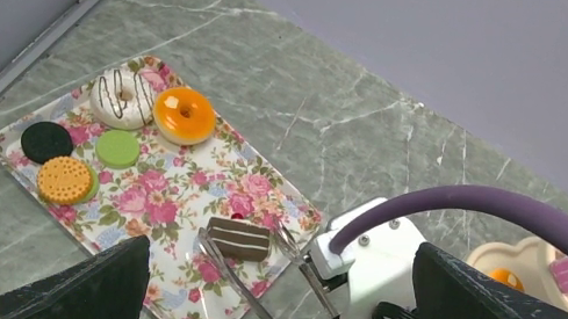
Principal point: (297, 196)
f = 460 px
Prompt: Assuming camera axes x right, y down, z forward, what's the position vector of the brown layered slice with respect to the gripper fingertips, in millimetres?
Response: (-50, 28, 327)

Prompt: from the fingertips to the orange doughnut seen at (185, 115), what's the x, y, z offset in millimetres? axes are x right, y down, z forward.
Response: (-121, -110, 364)

